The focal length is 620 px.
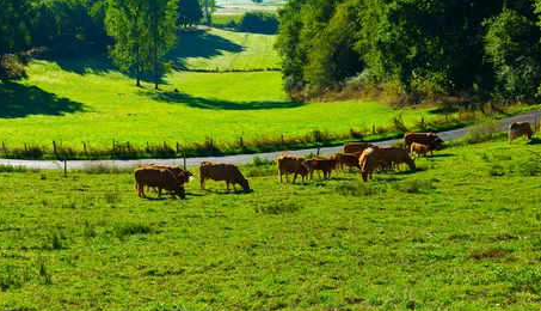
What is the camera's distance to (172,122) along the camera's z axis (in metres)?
72.3

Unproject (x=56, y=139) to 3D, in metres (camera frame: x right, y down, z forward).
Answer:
(-20.46, -1.54, 58.36)

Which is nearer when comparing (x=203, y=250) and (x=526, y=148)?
(x=203, y=250)

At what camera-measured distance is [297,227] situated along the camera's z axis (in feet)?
76.0

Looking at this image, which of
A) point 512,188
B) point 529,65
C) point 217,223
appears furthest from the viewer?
point 529,65

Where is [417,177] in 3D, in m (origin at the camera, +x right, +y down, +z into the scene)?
(7.78, 1.17, 33.34)

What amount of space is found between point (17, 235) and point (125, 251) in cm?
478

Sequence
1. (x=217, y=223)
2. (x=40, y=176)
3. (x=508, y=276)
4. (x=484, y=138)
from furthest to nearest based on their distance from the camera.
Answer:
(x=484, y=138) > (x=40, y=176) > (x=217, y=223) > (x=508, y=276)

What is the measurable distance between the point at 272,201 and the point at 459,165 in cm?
1332

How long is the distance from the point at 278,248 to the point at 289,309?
5.75 meters

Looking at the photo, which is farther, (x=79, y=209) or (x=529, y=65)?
(x=529, y=65)

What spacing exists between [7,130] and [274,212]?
155 feet

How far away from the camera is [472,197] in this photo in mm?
27772

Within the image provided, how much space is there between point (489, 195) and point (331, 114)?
4663 cm

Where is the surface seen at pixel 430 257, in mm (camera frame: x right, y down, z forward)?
(4795, 3064, 18929)

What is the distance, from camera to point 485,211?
988 inches

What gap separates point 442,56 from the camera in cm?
6412

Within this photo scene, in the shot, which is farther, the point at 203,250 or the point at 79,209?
the point at 79,209

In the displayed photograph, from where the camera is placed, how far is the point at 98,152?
4929 cm

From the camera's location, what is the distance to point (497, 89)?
59934 millimetres

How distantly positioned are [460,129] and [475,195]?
2551 cm

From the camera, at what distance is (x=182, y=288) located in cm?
1630

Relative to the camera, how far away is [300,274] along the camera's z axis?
1751cm
